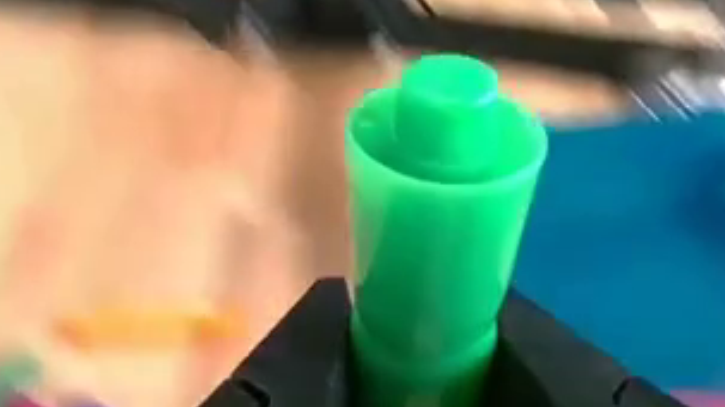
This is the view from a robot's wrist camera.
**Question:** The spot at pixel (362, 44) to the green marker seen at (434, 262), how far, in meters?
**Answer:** 0.588 m

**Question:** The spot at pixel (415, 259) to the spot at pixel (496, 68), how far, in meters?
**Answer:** 0.600 m

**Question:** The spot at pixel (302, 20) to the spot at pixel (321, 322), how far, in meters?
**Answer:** 0.567 m

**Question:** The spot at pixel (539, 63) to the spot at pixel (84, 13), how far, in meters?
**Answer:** 0.382 m

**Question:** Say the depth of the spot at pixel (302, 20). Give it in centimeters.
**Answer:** 63.1 cm

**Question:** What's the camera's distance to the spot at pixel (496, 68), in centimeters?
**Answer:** 65.3 cm

